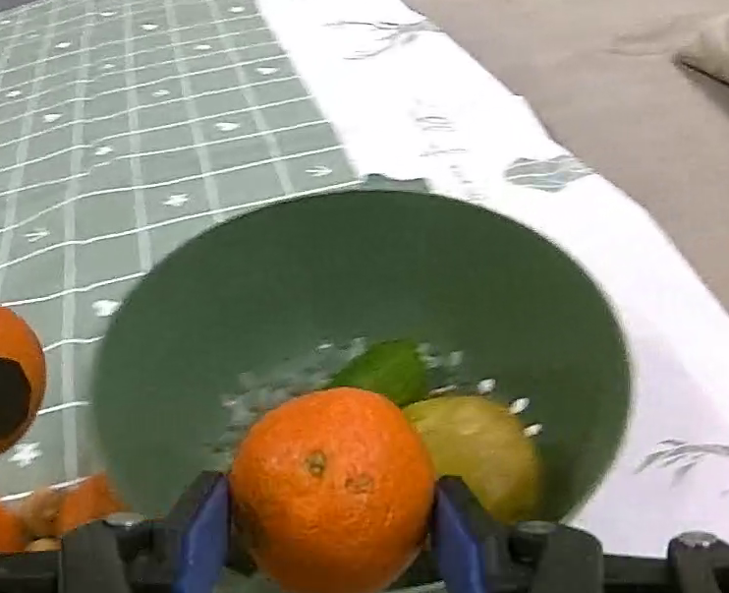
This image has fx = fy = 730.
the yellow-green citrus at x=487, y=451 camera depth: 24.7 cm.
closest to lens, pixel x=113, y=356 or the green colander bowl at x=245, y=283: Pixel x=113, y=356.
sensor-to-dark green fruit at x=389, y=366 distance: 31.3 cm.
